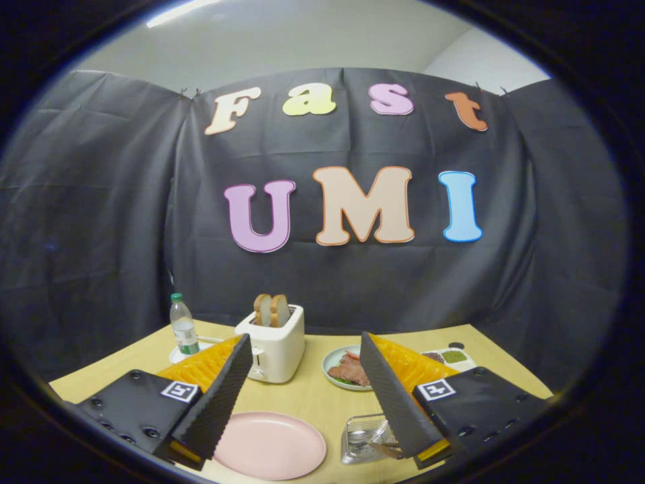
How far is the wooden table at (314, 400) away from the white toaster at (273, 349)?
Answer: 16 centimetres.
Which of the surface at (156, 246) or the white toaster at (273, 349) is the shorter distance from the camera?
Answer: The white toaster at (273, 349).
Straight-line distance, the surface at (240, 346) to the surface at (305, 130)?
Answer: 85 centimetres.
Please compare the surface at (224, 284) and the wooden table at (314, 400) and say which is nearer to the camera.
Answer: The wooden table at (314, 400).
Please tell me the depth of the surface at (374, 202) as seen from the camera.
Answer: 73 centimetres.
